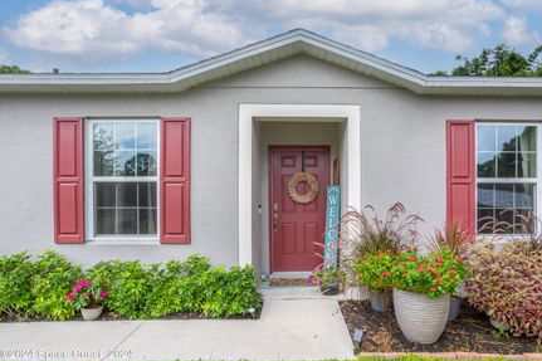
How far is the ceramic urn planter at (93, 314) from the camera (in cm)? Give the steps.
Edge pixels: (80, 312), (103, 308)
True span ≈ 26.8 cm
Apparent span = √((103 − 80)² + (312 − 308)²) = 23 px
Focal length ≈ 320 px
Depth = focal length × true span / apparent span = 320 × 26.8 / 23 = 372.9 cm
